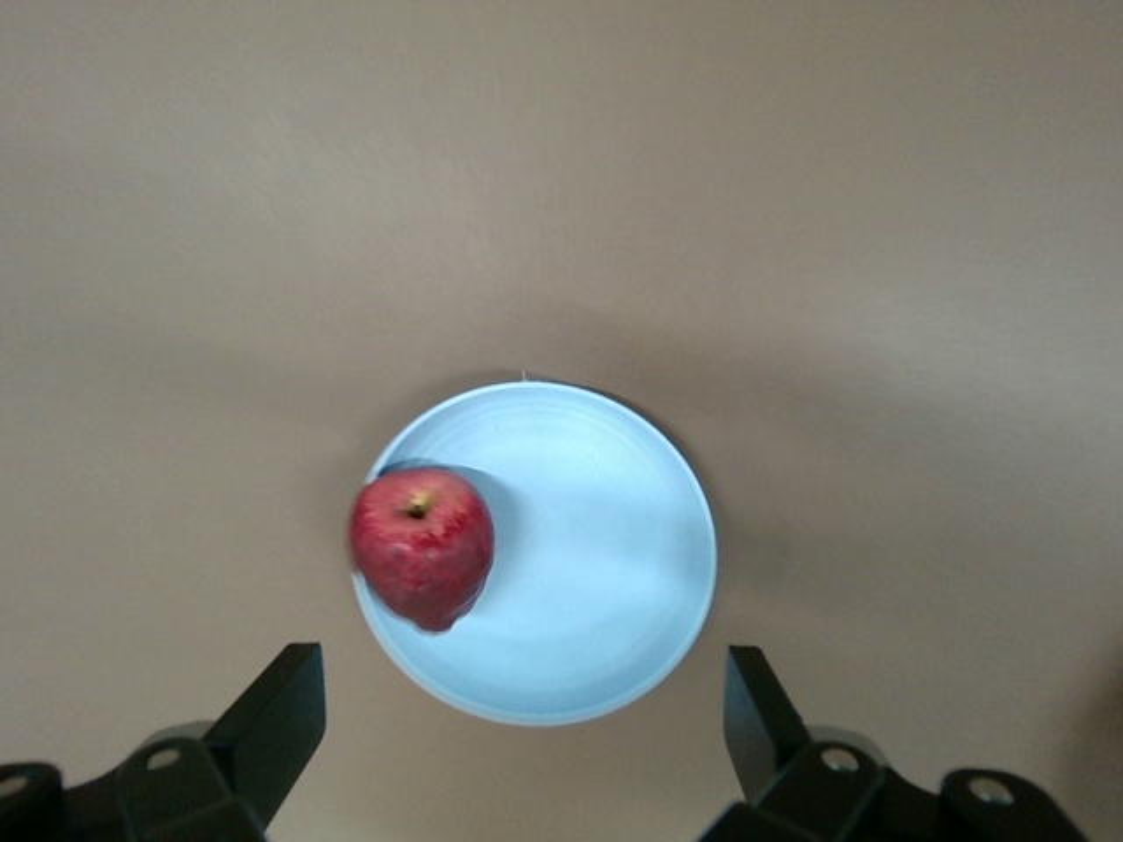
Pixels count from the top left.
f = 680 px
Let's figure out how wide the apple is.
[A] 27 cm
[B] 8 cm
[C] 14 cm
B
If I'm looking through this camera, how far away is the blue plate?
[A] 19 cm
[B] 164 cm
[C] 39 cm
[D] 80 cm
C
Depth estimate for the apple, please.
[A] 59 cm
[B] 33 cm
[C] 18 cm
B
